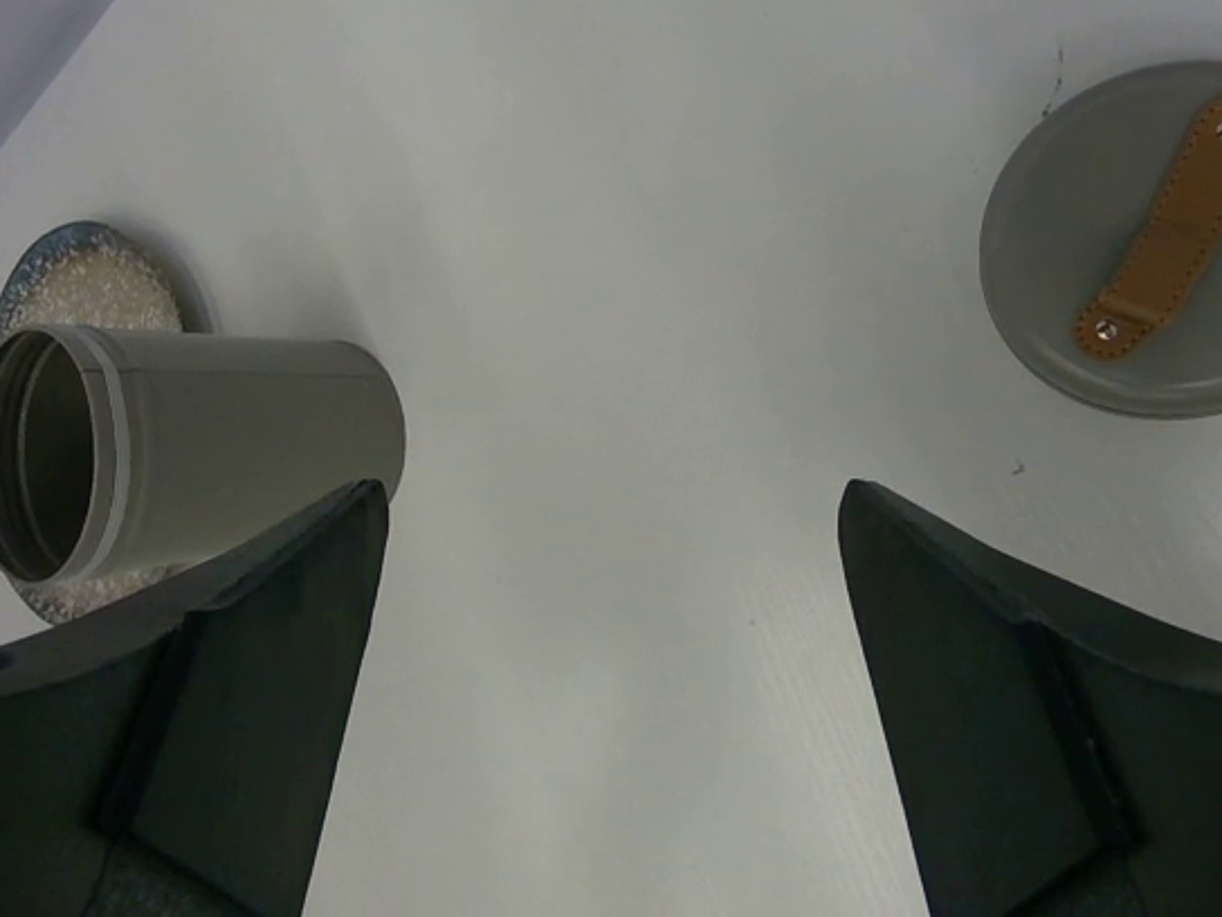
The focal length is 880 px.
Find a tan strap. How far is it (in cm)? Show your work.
Position in the image: (1211, 174)
Edges: (1151, 212), (1216, 251)
Span in pixels = √((1216 − 1151)² + (251 − 212)²) = 76 px
True span ≈ 2.0 cm
Depth = focal length × true span / span in pixels = 880 × 2.0 / 76 = 23.2 cm
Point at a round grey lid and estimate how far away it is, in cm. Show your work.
Position in the image: (1083, 180)
Edges: (1154, 68), (1154, 414)
Span in pixels = 414 − 68 = 346 px
True span ≈ 10.4 cm
Depth = focal length × true span / span in pixels = 880 × 10.4 / 346 = 26.5 cm
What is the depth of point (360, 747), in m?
0.465
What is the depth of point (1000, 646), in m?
0.089
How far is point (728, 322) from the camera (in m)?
0.357
